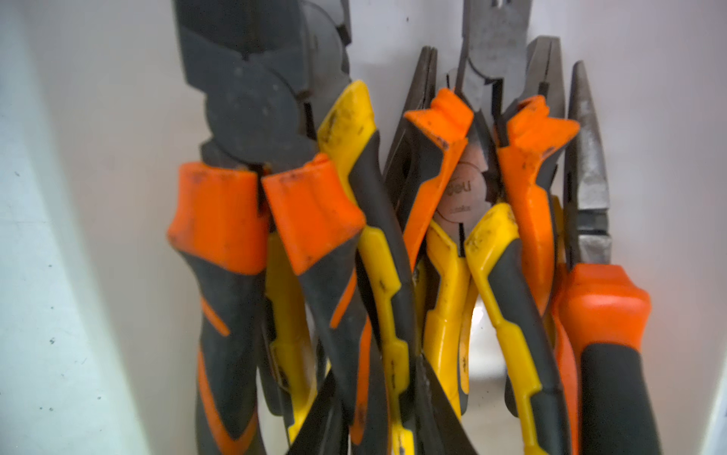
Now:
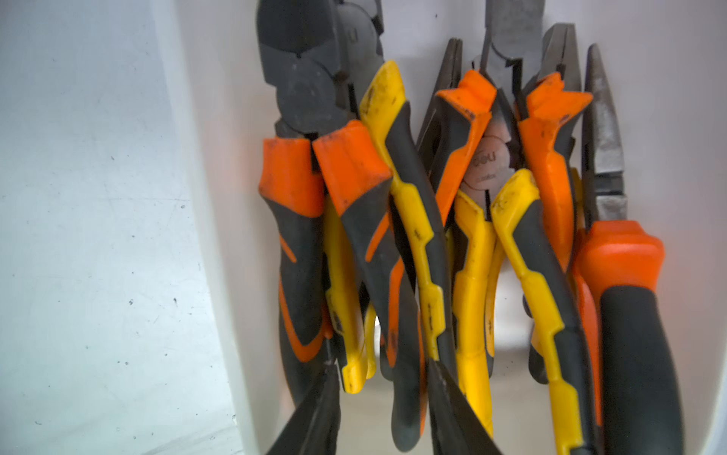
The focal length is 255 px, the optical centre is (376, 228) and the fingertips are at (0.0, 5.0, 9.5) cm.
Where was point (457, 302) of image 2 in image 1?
[428, 344]
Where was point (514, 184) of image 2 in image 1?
[490, 221]
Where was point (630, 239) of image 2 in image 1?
[614, 291]
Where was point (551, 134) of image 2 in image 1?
[533, 167]
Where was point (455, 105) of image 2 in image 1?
[426, 132]
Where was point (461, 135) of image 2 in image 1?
[433, 164]
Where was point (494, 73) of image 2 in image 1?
[471, 93]
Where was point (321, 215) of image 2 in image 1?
[265, 263]
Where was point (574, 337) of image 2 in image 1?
[552, 399]
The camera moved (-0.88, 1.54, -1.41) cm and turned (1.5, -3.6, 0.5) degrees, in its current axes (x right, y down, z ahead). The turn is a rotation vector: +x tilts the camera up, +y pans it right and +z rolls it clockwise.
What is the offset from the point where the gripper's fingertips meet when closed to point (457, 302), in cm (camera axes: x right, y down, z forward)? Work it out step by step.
In image 1: (428, 344)
Lens distortion: small
Without the rotation = (428, 344) rotated by (-1.5, 3.6, -0.5) degrees = (447, 353)
Parallax in y = 353 − 302 = 51 px
Pixels from centre = 353 − 228 = 125 px
Depth = (focal length × move down − pixels from centre × move ahead) / parallax = (255 × 1.54 − 125 × (-1.41)) / 51 = (392.7 − (-176.25)) / 51 = 568.95 / 51 = 11.2 cm
Right of the camera ≈ 3.6 cm
Down from the camera ≈ 3.0 cm
Offset = (right, down, depth) − fingertips = (3.6, 3.0, 11.2) − (0.0, 5.0, 9.5) = (3.6, -2.0, 1.7) cm
Is that point where the fingertips would close? no
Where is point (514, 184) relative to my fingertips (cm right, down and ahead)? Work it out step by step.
In image 1: (490, 221)
Lens distortion: small
Without the rotation = (490, 221) rotated by (-1.5, 3.6, -0.5) degrees = (510, 226)
Parallax in y = 226 − 184 = 42 px
Pixels from centre = 226 − 228 = -2 px
Depth = (focal length × move down − pixels from centre × move ahead) / parallax = (255 × 1.54 − (-2) × (-1.41)) / 42 = (392.7 − 2.82) / 42 = 389.88 / 42 = 9.3 cm
Right of the camera = (x − centre x) × depth / focal length = (514 − 376) × 9.3 / 255 = 5.0 cm
Down from the camera = (y − centre y) × depth / focal length = (184 − 228) × 9.3 / 255 = -1.6 cm
Offset = (right, down, depth) − fingertips = (5.0, -1.6, 9.3) − (0.0, 5.0, 9.5) = (5.0, -6.6, -0.2) cm
Is that point where the fingertips would close? no
